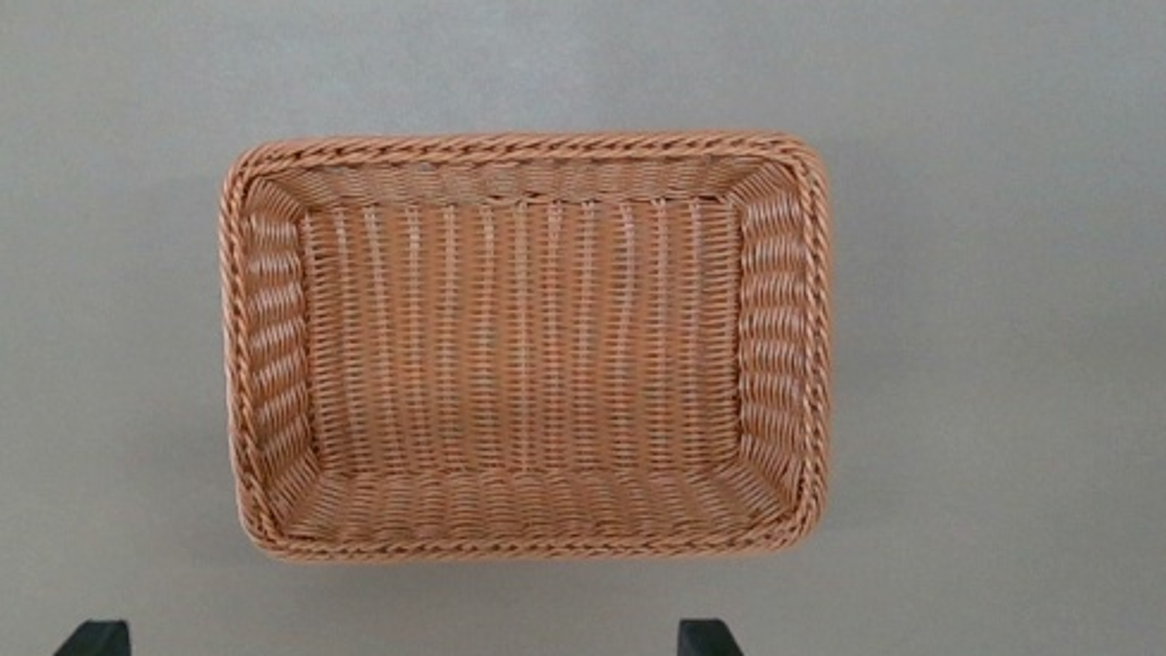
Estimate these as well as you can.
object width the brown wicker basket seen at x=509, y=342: 24.0 cm
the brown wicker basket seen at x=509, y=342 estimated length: 34.0 cm
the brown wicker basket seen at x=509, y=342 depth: 58.5 cm
